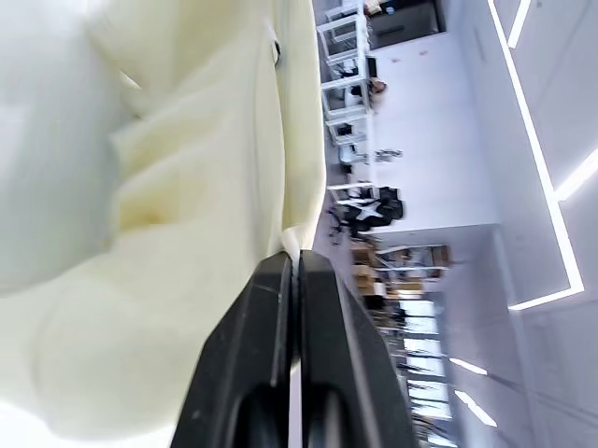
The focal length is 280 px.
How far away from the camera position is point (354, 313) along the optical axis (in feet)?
0.21

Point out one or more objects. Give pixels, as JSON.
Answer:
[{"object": "T-shirt", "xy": [140, 188]}]

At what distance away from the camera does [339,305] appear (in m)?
0.07

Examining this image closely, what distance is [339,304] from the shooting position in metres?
0.07

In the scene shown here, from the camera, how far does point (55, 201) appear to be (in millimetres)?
202

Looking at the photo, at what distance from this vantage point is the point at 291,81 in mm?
112

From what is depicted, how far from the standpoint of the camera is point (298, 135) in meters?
0.11

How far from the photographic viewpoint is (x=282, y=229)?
0.10 m

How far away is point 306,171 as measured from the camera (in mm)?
104
